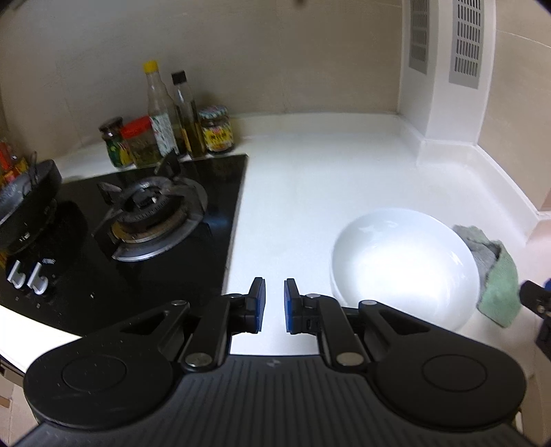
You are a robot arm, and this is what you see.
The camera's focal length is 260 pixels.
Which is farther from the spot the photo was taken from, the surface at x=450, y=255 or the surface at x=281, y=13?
The surface at x=281, y=13
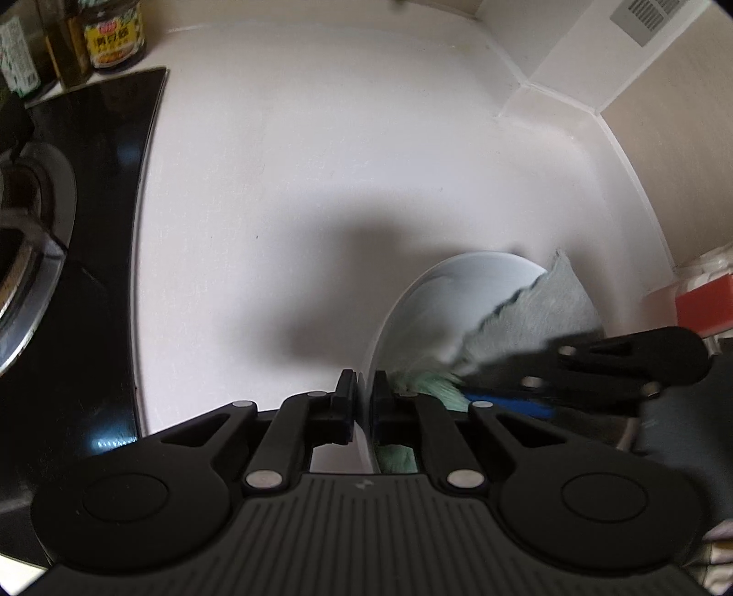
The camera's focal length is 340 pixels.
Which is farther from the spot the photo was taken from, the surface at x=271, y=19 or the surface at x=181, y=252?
The surface at x=271, y=19
